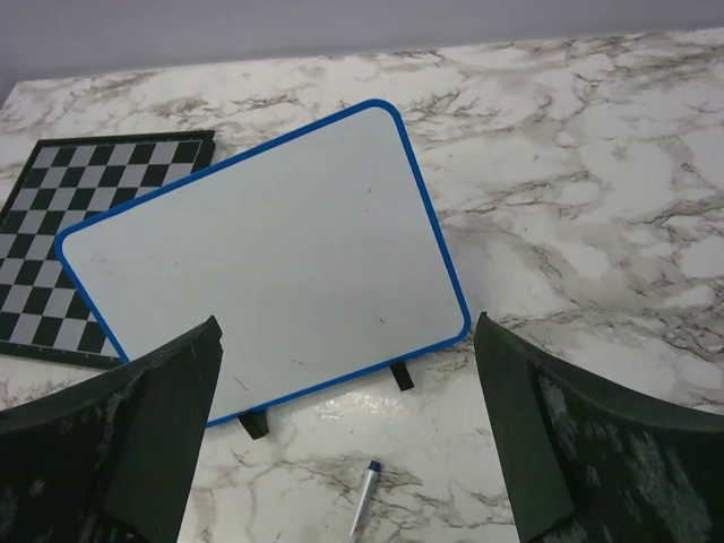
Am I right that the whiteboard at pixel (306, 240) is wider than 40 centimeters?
No.

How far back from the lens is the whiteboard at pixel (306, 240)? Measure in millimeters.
358

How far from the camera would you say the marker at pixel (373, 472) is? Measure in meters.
0.378

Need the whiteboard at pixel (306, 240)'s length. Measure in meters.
0.298

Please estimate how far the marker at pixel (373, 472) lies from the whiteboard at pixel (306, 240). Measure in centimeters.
20.5

